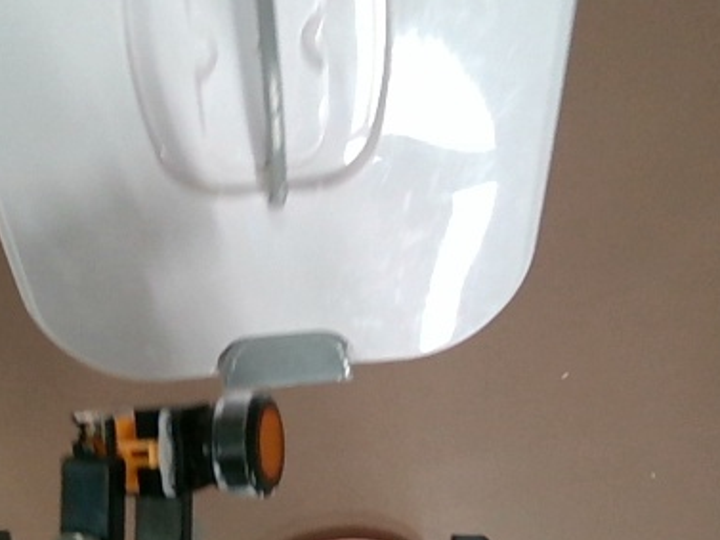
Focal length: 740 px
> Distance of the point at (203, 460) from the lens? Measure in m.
Roughly 0.32 m from the viewpoint.
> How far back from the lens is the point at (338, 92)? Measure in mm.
About 290 mm from the camera.
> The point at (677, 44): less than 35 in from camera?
Yes.
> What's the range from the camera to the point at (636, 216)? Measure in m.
The point at (636, 216) sits about 0.53 m away.
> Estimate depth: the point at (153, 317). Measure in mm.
The depth is 332 mm.
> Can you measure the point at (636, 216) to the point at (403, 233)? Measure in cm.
Around 26 cm, point to point.
